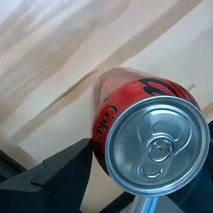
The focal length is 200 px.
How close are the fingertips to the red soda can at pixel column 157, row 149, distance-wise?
1.8 cm
